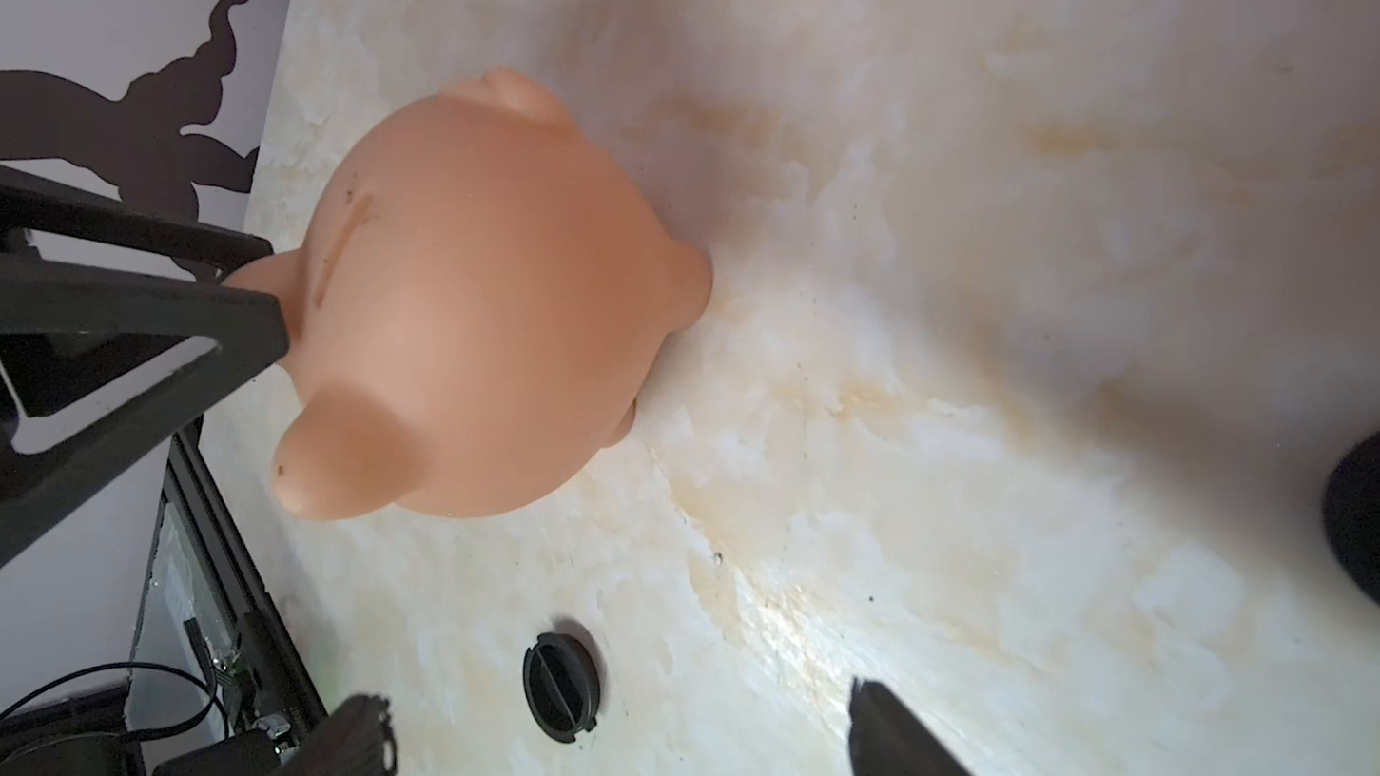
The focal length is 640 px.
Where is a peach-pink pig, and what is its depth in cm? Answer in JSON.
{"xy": [487, 298], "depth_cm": 14.4}
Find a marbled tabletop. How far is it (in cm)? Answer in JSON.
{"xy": [1010, 110], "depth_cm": 15.2}
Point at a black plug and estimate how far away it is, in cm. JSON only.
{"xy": [563, 681], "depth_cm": 23.5}
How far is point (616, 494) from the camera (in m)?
0.227
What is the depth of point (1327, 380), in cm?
11.7
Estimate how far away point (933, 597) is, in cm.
15.9
